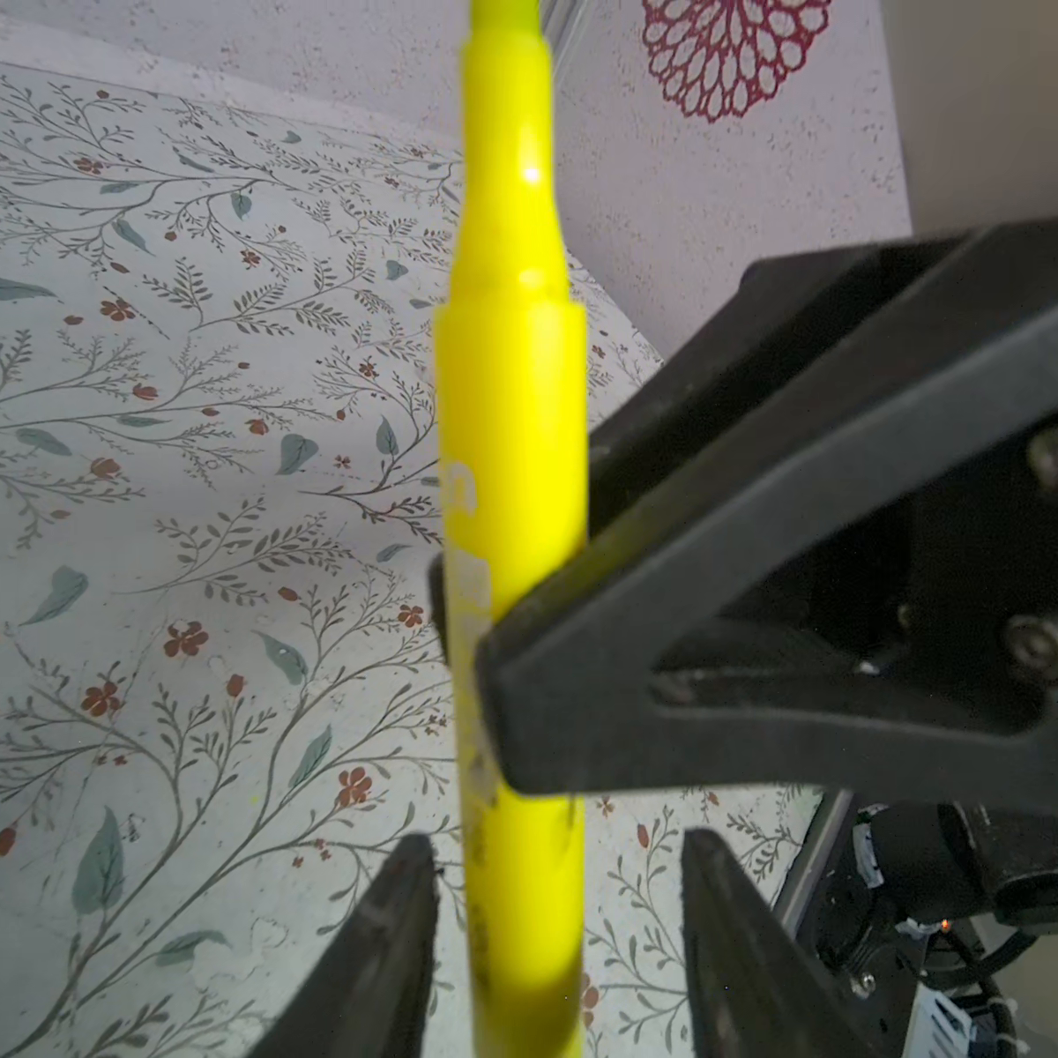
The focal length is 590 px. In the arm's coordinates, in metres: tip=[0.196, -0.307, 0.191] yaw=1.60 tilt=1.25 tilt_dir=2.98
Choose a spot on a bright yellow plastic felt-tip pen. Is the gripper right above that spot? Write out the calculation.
Bright yellow plastic felt-tip pen: at (511, 324)
Where the gripper would land: (560, 865)
Offset right in the image ≈ -0.040 m
Offset up in the image ≈ 0.022 m
Image right, in the arm's axes = (cos(yaw), sin(yaw)) = (cos(1.60), sin(1.60)) = (-0.029, 1.000)
Image up, in the arm's axes = (-sin(yaw), cos(yaw)) = (-1.000, -0.029)
Move = offset right × image right + offset up × image up = -0.040 × (-0.029, 1.000) + 0.022 × (-1.000, -0.029) = (-0.021, -0.041) m
Target = tip + move = (0.196, -0.307) + (-0.021, -0.041) = (0.175, -0.348) m
Distance to move = √((-0.021)² + (-0.041)²) = 0.046 m
Lined up (within 0.02 m)? 0.046 ≥ 0.02, so no
